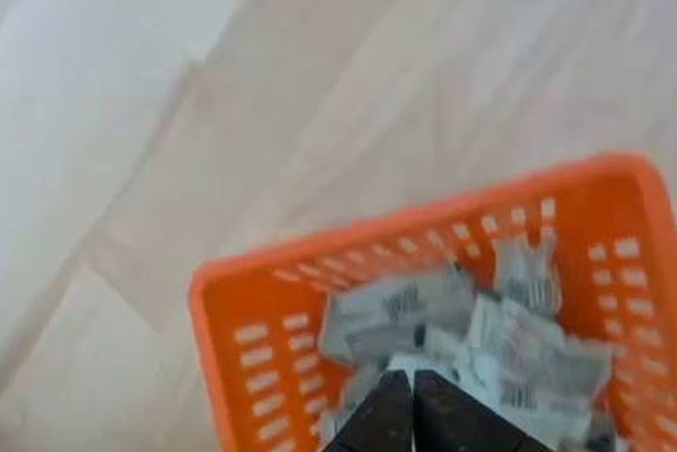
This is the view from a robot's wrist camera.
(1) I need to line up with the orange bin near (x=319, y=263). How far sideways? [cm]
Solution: Just about 2.0 cm to the left.
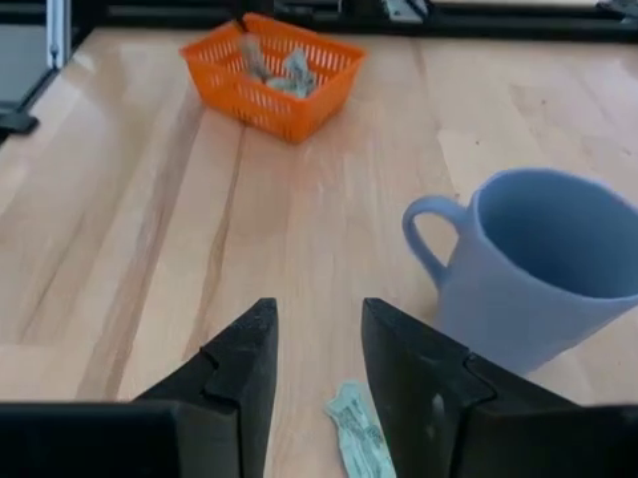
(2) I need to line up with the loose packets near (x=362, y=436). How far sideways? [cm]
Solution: Just about 3.6 cm to the right.
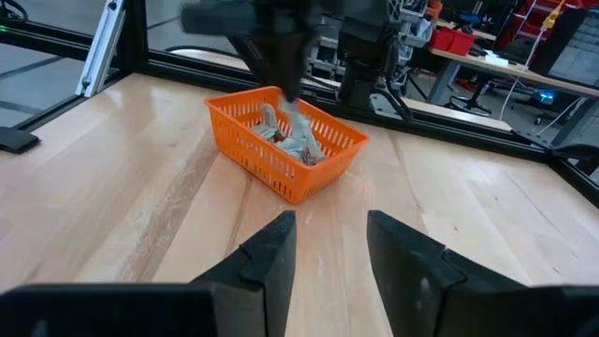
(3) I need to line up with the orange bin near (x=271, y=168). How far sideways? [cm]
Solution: Just about 3.9 cm to the left.
